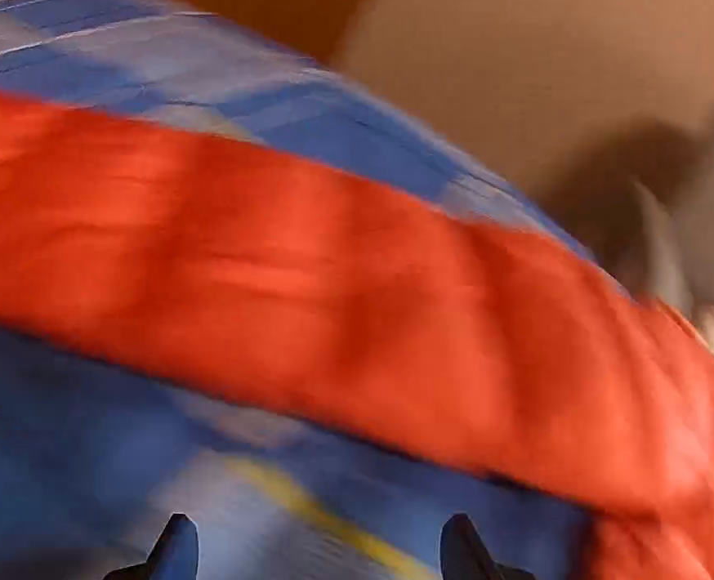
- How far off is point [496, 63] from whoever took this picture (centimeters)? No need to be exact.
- Depth: 124 centimeters.
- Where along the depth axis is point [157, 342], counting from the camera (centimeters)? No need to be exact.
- Estimated at 15 centimeters.
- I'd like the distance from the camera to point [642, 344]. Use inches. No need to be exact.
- 9 inches or so.
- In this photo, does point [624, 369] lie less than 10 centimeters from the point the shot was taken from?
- No.
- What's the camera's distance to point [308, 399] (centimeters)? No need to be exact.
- The depth is 15 centimeters.
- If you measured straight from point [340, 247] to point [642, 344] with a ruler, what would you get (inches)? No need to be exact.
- The distance is about 6 inches.
